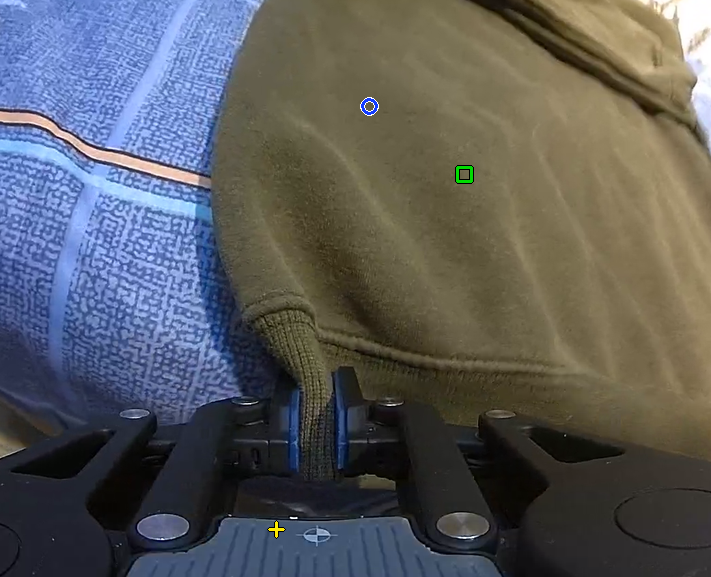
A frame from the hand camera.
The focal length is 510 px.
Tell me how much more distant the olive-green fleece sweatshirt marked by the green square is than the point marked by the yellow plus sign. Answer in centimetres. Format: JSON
{"result_cm": 15.5}
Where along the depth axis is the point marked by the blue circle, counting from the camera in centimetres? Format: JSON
{"result_cm": 21.5}
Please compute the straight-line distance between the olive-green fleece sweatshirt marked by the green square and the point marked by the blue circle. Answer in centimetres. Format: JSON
{"result_cm": 5.2}
